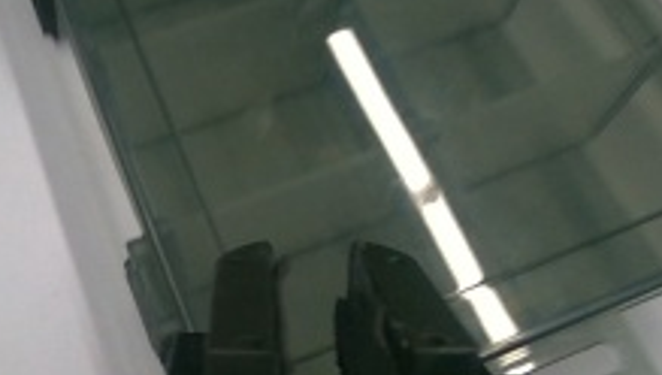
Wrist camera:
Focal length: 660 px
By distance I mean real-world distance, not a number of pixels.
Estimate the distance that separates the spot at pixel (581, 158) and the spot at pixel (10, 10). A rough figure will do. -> 7 inches
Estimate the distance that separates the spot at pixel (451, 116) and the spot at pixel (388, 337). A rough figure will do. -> 5 inches
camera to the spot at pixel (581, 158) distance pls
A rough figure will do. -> 8 inches
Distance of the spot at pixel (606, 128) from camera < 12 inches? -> Yes
